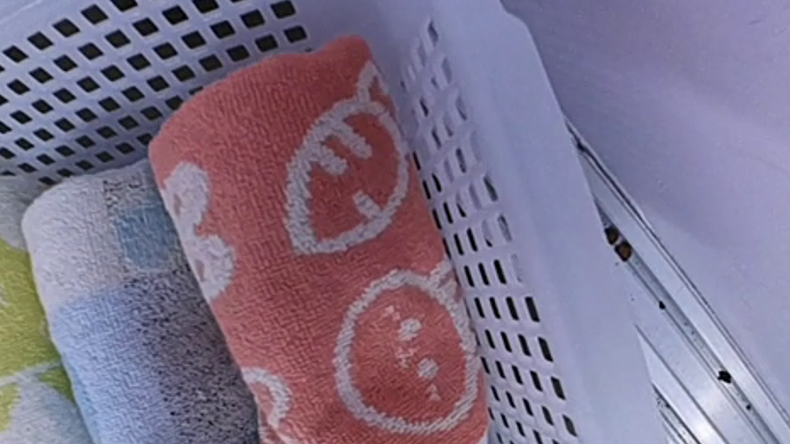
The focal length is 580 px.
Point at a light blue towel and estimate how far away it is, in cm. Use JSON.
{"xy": [168, 405], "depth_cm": 15.4}
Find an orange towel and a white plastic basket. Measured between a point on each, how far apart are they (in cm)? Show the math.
Orange towel: pixel (285, 172), depth ≈ 14.2 cm
White plastic basket: pixel (51, 82), depth ≈ 15.8 cm
Offset in the image plane ≈ 9.4 cm
Depth offset = 15.8 − 14.2 = 1.6 cm
Total distance = √(offset in the image plane² + depth offset²) = √(9.4² + 1.6²) = 9.5 cm
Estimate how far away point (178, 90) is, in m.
0.188
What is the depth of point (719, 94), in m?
0.154
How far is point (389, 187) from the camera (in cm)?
15.3
